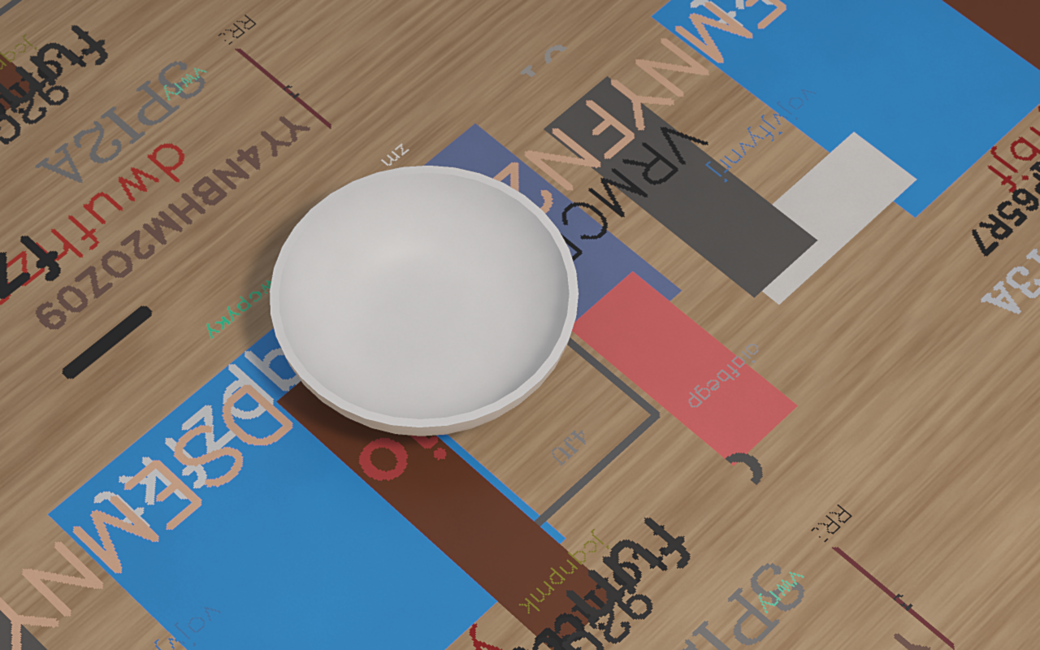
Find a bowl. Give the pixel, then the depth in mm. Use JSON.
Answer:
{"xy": [424, 300], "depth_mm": 884}

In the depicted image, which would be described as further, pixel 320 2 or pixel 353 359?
pixel 320 2

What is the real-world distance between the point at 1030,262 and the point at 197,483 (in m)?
0.30

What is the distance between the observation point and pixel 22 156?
92.0 cm

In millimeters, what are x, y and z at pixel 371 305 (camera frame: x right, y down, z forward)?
(-51, -7, 883)

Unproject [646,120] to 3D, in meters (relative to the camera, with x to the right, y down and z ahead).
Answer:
(0.046, -0.074, 0.928)

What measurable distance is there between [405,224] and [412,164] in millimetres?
36

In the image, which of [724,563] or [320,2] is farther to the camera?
[320,2]

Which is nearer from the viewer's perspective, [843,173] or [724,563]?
[724,563]

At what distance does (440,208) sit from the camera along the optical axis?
2.913 feet

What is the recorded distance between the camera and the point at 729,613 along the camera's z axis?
2.712ft

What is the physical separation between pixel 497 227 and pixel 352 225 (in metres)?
0.05

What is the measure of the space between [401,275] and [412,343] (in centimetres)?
2.8

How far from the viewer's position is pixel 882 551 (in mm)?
838

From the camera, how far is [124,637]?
2.698 ft

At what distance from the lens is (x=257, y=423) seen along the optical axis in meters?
0.86

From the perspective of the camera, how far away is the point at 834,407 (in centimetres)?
86.6

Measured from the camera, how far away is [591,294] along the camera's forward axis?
890mm
